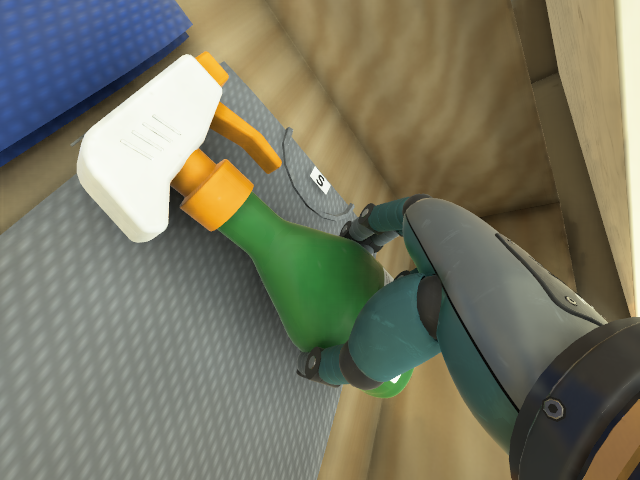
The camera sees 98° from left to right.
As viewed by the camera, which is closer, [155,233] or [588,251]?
[155,233]

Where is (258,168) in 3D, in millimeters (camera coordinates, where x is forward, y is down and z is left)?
(214, -55, 47)

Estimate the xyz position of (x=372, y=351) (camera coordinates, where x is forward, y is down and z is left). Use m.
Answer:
(0.103, 0.042, -0.020)

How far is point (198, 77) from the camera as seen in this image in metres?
0.13

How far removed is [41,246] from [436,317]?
0.16 meters

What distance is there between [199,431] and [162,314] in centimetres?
6.9

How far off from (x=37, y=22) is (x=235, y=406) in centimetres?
22.7

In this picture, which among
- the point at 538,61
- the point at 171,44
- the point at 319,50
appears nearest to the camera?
the point at 171,44

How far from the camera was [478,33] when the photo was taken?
25.1 centimetres

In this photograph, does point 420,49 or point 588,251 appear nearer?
point 420,49

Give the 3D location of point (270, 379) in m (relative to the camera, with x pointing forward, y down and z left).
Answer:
(0.192, 0.097, 0.034)

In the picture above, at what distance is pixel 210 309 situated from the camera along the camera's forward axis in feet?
0.56

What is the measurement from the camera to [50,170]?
0.15 m

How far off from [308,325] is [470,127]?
0.30m

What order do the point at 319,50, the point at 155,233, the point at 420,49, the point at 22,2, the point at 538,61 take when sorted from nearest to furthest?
the point at 155,233
the point at 22,2
the point at 420,49
the point at 319,50
the point at 538,61

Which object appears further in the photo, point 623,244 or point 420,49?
point 420,49

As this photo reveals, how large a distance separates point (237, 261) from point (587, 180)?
0.47m

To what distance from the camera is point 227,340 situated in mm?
175

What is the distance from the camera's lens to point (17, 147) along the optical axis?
0.437 ft

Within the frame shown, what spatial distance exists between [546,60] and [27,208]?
2.619 ft

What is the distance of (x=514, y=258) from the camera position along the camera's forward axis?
0.286 ft

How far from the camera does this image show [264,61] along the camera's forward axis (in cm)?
27.5

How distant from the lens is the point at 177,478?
143 mm
